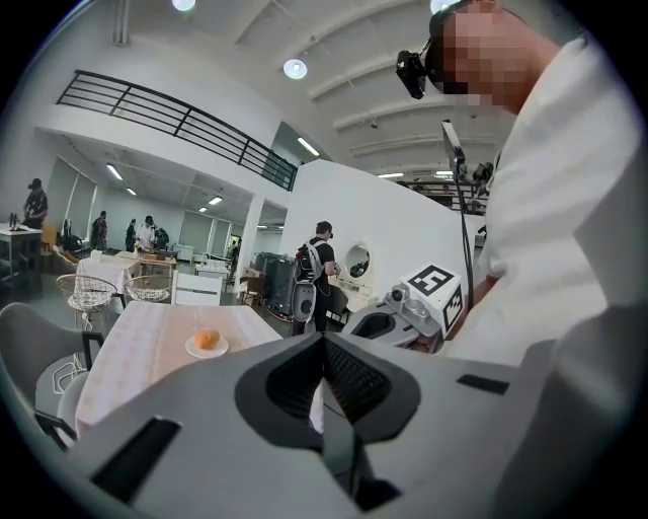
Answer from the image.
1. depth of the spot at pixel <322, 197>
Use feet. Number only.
11.0
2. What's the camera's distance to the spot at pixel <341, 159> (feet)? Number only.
18.2
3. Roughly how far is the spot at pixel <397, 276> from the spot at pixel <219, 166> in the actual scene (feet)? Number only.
13.0
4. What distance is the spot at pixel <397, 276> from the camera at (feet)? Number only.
7.4
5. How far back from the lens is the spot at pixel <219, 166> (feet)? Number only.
8.2
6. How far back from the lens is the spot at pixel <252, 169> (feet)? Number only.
10.3
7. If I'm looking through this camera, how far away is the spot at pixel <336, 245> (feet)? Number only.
9.6
